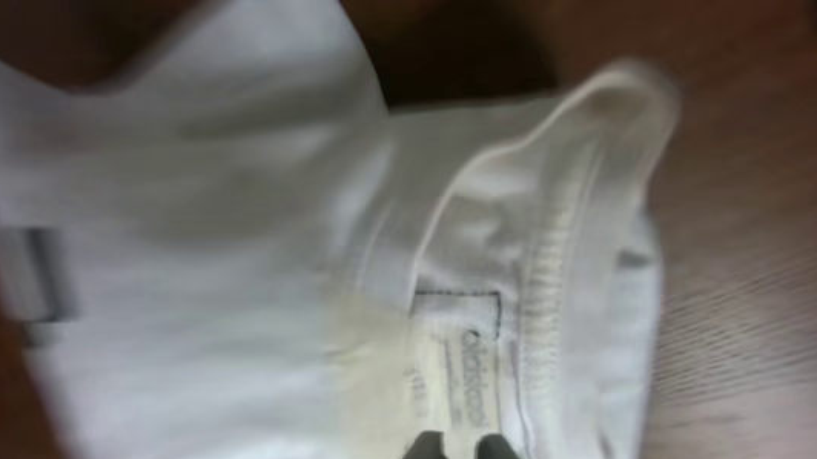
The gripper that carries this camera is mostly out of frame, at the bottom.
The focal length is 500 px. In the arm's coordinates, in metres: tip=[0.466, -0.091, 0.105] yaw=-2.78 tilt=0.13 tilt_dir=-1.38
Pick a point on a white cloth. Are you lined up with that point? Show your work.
White cloth: pixel (312, 240)
Going straight down, the gripper lands at: (454, 285)
Offset right in the picture ≈ -0.056 m
Offset up in the picture ≈ 0.015 m
Picture right, in the arm's axes = (cos(yaw), sin(yaw)) = (cos(-2.78), sin(-2.78)) = (-0.935, -0.354)
Picture up, in the arm's axes = (-sin(yaw), cos(yaw)) = (0.354, -0.935)
Move = offset right × picture right + offset up × picture up = -0.056 × (-0.935, -0.354) + 0.015 × (0.354, -0.935) = (0.058, 0.006) m
Goal = tip + move = (0.466, -0.091) + (0.058, 0.006) = (0.524, -0.085) m
Distance to move = √(0.058² + 0.006²) = 0.058 m
Lined up (within 0.02 m)? 0.058 ≥ 0.02, so no
